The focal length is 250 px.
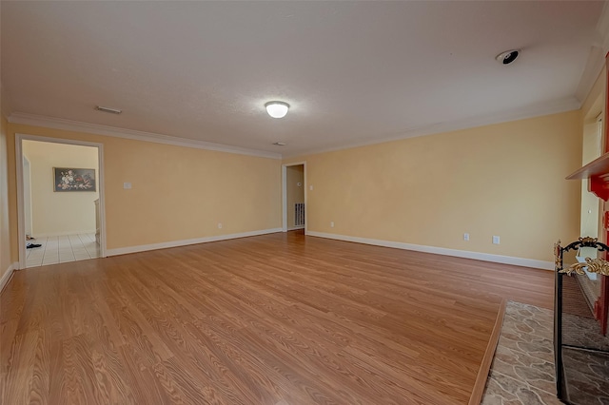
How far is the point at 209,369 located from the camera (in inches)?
60.6

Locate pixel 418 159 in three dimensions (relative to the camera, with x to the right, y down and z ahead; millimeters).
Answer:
(2138, -814, 4660)

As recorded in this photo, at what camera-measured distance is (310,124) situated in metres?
4.26

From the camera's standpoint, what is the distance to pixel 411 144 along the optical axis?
475cm

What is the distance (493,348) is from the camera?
1.74 metres

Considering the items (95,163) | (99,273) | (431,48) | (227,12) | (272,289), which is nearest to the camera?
(227,12)

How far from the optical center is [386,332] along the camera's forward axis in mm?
1945

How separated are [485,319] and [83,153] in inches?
383

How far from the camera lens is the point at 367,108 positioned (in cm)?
352

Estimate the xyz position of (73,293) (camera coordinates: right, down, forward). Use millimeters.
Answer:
(-2596, 1022, 2789)

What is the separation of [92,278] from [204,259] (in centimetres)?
145

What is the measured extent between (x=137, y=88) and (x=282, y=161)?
4671mm

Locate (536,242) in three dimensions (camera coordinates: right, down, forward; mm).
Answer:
(3308, 577, 3539)

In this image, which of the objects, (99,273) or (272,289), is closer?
(272,289)

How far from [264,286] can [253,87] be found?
2299 mm

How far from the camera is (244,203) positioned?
6465mm

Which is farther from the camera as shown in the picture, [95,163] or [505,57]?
[95,163]

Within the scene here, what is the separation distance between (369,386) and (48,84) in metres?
4.10

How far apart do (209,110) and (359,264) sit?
125 inches

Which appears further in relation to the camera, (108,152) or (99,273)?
(108,152)

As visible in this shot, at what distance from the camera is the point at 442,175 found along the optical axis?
14.4 feet

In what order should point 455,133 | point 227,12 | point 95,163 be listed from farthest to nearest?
point 95,163
point 455,133
point 227,12

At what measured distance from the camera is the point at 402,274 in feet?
11.0
